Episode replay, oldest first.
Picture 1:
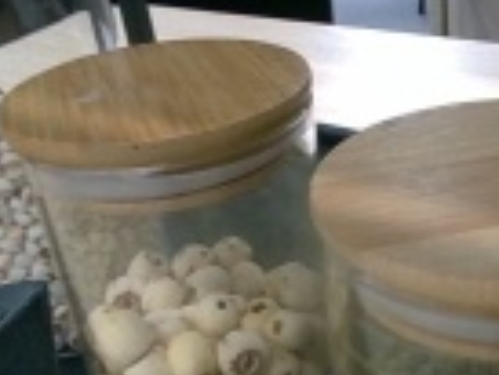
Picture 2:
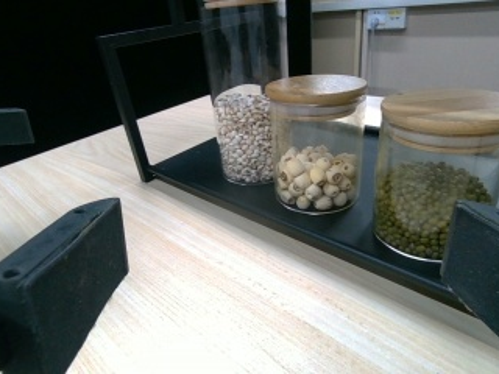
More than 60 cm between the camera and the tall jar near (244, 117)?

nope

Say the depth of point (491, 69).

roughly 157.7 cm

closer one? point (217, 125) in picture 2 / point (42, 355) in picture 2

point (42, 355) in picture 2

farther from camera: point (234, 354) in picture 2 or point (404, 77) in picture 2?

point (404, 77) in picture 2

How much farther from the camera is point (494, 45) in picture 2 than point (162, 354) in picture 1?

131.5 cm

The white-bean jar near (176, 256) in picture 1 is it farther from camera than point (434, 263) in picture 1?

yep

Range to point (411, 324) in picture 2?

roughly 19.5 cm

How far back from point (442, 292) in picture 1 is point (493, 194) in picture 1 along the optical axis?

roughly 2.2 cm

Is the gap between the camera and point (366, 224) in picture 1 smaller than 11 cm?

nope

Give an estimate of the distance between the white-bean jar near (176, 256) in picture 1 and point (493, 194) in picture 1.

roughly 8.6 cm

